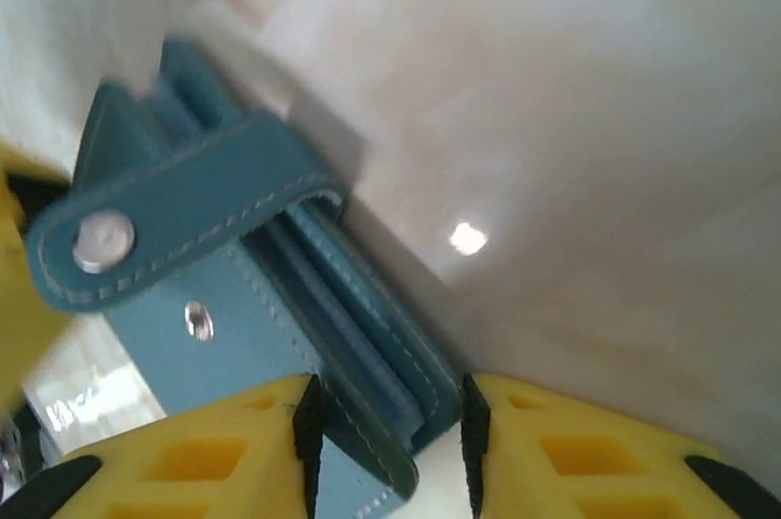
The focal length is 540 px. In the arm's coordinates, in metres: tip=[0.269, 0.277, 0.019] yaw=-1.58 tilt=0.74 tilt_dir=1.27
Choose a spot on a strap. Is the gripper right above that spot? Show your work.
Strap: at (180, 223)
Where the gripper would land: (394, 400)
Gap right in the image ≈ -0.028 m
Gap up in the image ≈ 0.032 m
Image right, in the arm's axes = (cos(yaw), sin(yaw)) = (cos(-1.58), sin(-1.58)) = (-0.009, -1.000)
Image up, in the arm's axes = (-sin(yaw), cos(yaw)) = (1.000, -0.009)
Move = gap right × image right + gap up × image up = -0.028 × (-0.009, -1.000) + 0.032 × (1.000, -0.009) = (0.032, 0.028) m
New position = tip + move = (0.269, 0.277) + (0.032, 0.028) = (0.301, 0.305) m
Length of the move = √(0.032² + 0.028²) = 0.043 m
Lined up (within 0.02 m)? 0.043 ≥ 0.02, so no
